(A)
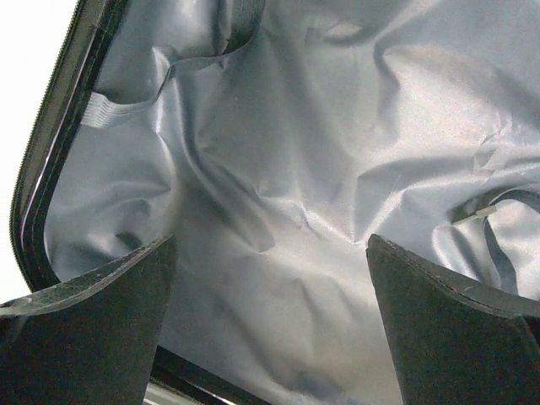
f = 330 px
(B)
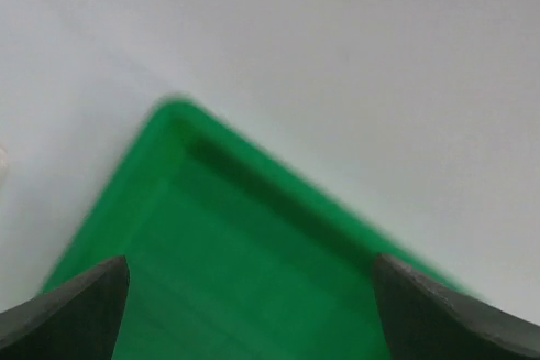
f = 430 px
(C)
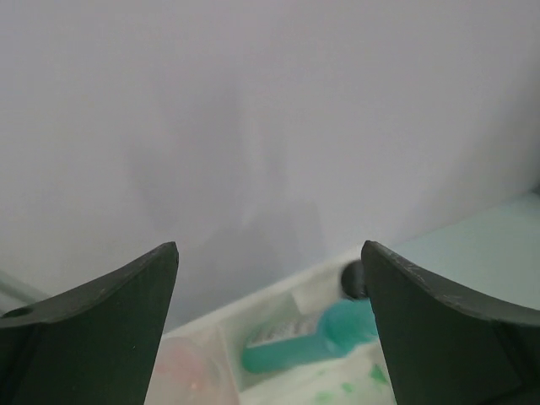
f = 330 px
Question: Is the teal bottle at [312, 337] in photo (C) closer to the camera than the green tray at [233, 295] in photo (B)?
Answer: yep

